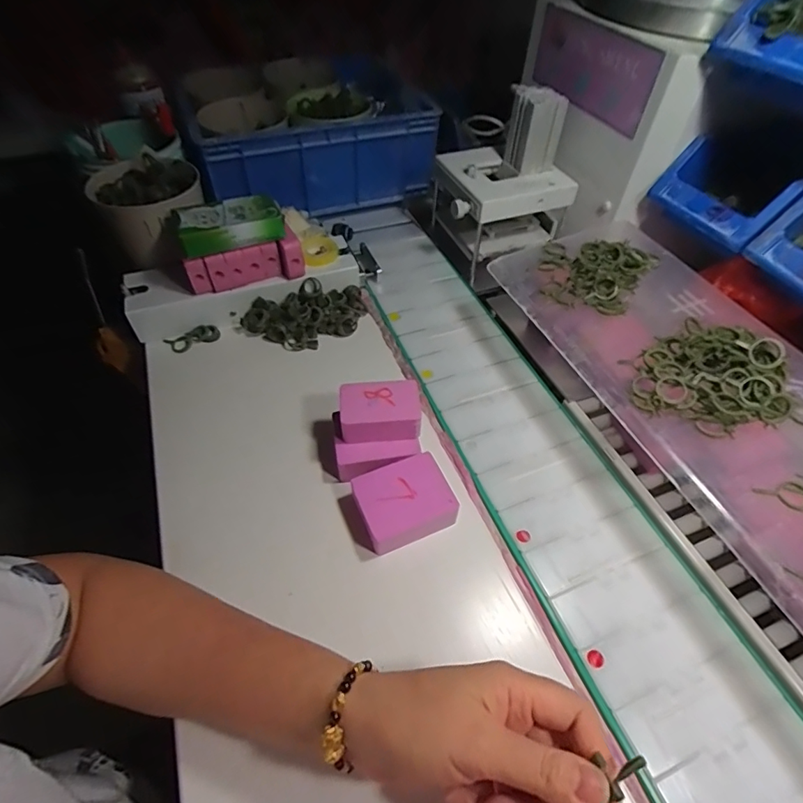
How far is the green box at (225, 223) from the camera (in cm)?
49.2
